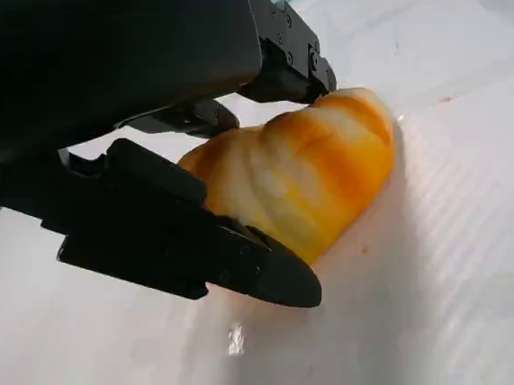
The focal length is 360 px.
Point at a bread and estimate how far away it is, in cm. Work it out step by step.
Pixel: (304, 169)
Endpoints: (272, 118), (344, 230)
Size in pixels = sqrt((344 - 272)**2 + (230 - 118)**2) = 133 px
Real size ~ 4.9 cm
Depth = focal length * real size / size in pixels = 360 * 4.9 / 133 = 13.3 cm
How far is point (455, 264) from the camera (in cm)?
10.8
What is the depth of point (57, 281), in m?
0.261
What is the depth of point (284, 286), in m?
0.105
